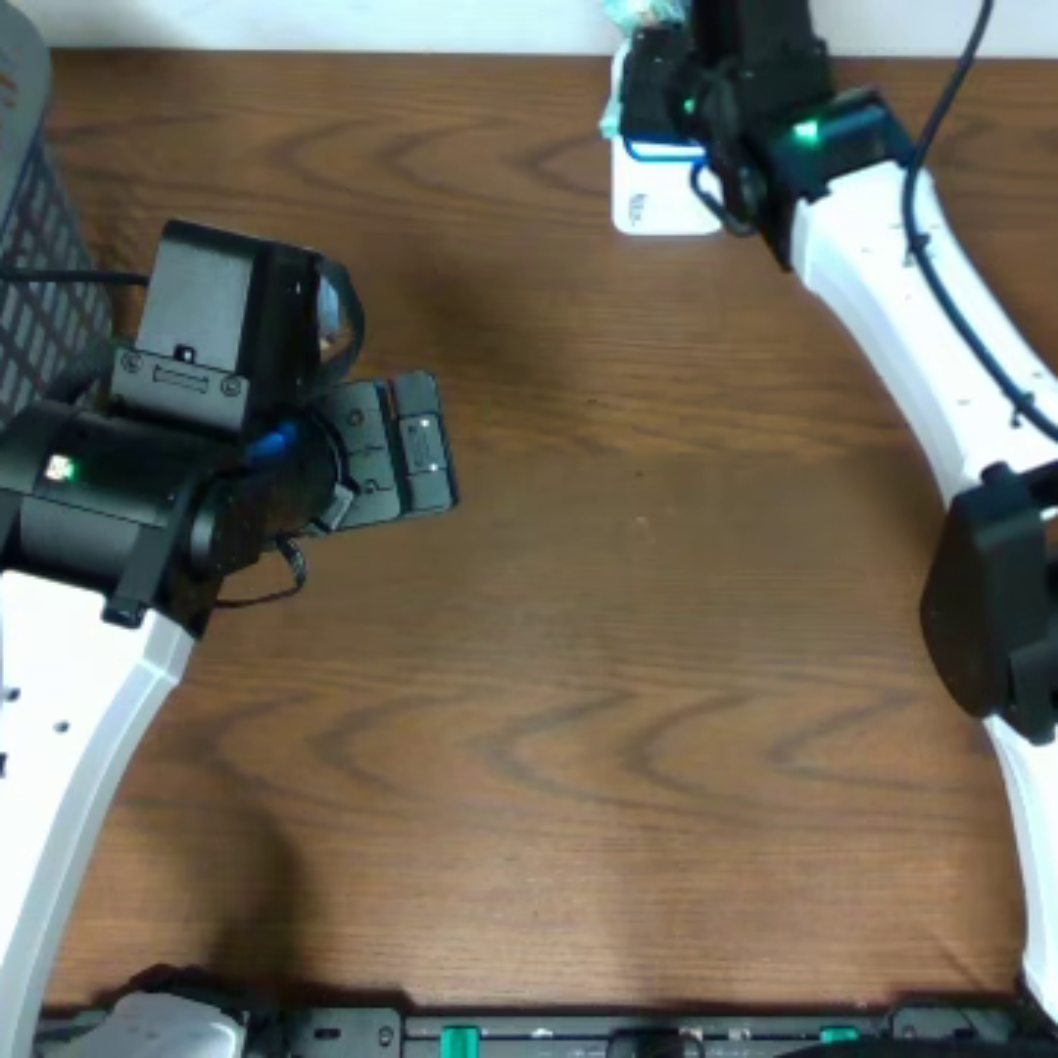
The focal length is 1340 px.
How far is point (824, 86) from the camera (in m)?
0.690
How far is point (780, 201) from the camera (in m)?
0.650
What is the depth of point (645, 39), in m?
0.777
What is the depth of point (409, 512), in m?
0.612
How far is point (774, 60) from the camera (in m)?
0.676
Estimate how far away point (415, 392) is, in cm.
62.3
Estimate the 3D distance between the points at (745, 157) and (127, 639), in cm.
39.4
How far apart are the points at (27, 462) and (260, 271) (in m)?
0.109
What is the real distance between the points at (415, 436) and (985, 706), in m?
0.283
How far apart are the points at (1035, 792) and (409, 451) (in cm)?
32.9
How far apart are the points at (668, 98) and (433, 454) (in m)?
0.305
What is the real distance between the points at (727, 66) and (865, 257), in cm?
15.0
